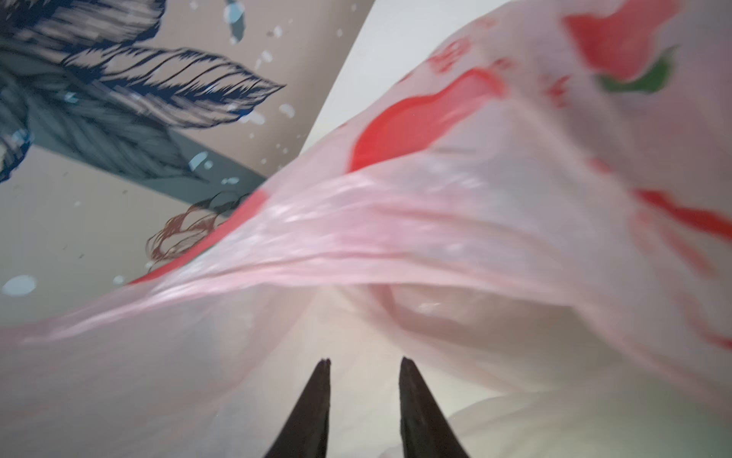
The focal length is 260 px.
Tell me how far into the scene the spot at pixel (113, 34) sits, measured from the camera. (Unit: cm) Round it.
Approximately 29 cm.
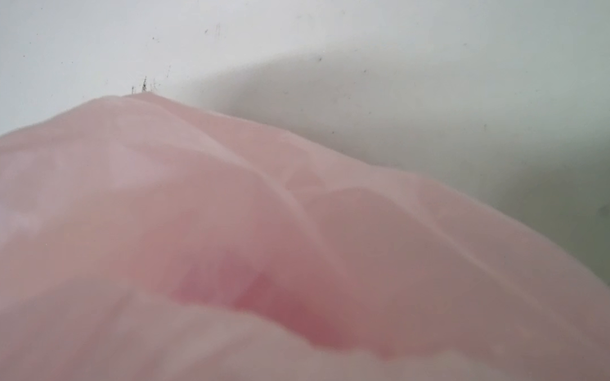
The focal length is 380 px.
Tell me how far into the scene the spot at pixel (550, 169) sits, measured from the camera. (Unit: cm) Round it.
Approximately 17 cm.
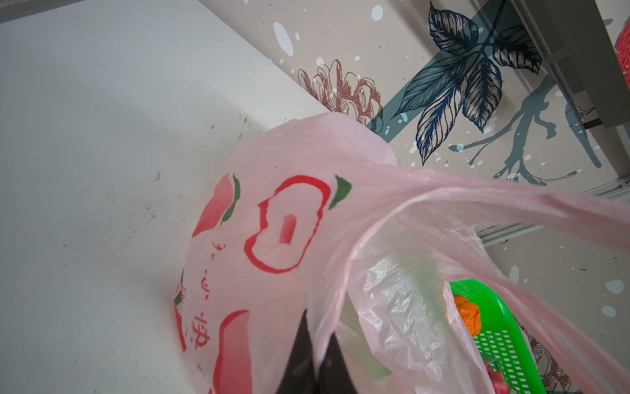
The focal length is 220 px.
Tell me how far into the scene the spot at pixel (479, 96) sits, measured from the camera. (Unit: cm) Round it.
Approximately 53 cm.
